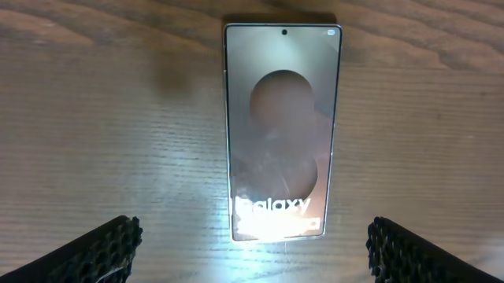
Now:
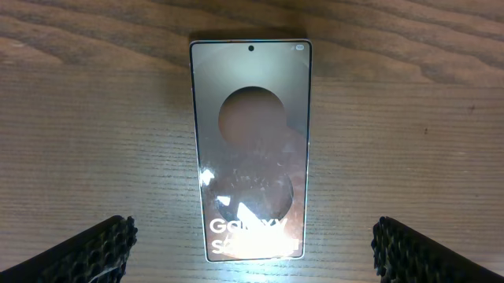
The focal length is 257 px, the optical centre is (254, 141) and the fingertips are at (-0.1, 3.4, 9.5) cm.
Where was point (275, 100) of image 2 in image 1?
[305, 83]
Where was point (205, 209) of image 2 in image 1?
[232, 190]
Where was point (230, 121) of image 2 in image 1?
[261, 104]
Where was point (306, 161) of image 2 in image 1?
[331, 143]
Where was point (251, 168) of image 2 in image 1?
[279, 150]
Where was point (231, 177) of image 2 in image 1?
[259, 159]
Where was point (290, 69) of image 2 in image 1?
[320, 53]
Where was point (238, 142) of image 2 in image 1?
[268, 124]
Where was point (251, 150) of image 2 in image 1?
[280, 132]
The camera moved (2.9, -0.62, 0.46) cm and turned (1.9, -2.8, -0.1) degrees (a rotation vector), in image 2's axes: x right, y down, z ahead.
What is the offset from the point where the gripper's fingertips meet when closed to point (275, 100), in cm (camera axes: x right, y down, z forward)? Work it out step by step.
Match in image 1: (305, 83)
Lens distortion: small
Corrected for the turn = (305, 83) rotated by (-1.9, 2.8, 0.1) degrees = (318, 91)
Shift in x = 318 - 275 = 43 px
Pixels from centre = 318 - 254 = 64 px
Depth = (focal length * move right - pixels from centre * move ahead) / shift = (257 * 2.9 - 64 * 0.46) / 43 = (745.3 - 29.44) / 43 = 715.86 / 43 = 16.6 cm
Right of the camera = (x - centre x) * depth / focal length = (275 - 254) * 16.6 / 257 = 1.4 cm
Down from the camera = (y - centre y) * depth / focal length = (100 - 141) * 16.6 / 257 = -2.6 cm
From the fingertips = (right, down, depth) - fingertips = (1.4, -2.6, 16.6) - (-0.1, 3.4, 9.5) = (1.5, -6.0, 7.1) cm
Between the fingers? no
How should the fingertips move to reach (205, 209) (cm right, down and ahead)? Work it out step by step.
Match in image 1: (232, 190)
Lens distortion: small
Corrected for the turn = (232, 190) rotated by (-1.9, 2.8, 0.1) degrees = (244, 199)
Shift in x = 244 - 205 = 39 px
Pixels from centre = 244 - 254 = -10 px
Depth = (focal length * move right - pixels from centre * move ahead) / shift = (257 * 2.9 - (-10) * 0.46) / 39 = (745.3 - (-4.6)) / 39 = 749.9 / 39 = 19.2 cm
Right of the camera = (x - centre x) * depth / focal length = (205 - 254) * 19.2 / 257 = -3.7 cm
Down from the camera = (y - centre y) * depth / focal length = (209 - 141) * 19.2 / 257 = 5.1 cm
From the fingertips = (right, down, depth) - fingertips = (-3.7, 5.1, 19.2) - (-0.1, 3.4, 9.5) = (-3.6, 1.7, 9.7) cm
Between the fingers? no
